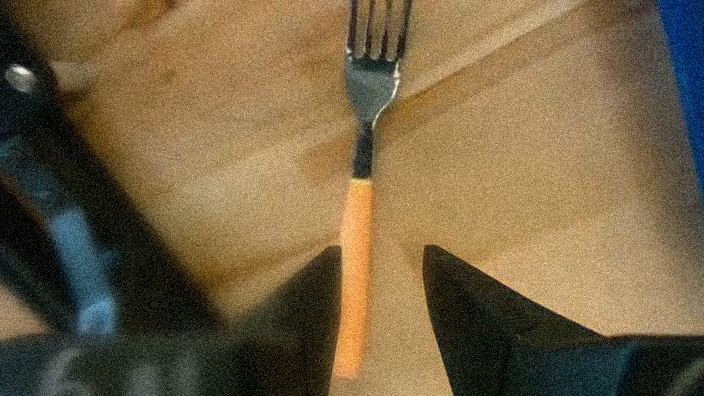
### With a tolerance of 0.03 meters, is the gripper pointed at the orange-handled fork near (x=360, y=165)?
yes

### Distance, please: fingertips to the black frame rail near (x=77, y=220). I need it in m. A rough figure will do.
0.14 meters from the fingertips.

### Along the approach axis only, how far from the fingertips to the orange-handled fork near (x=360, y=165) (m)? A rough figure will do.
0.06 meters from the fingertips.

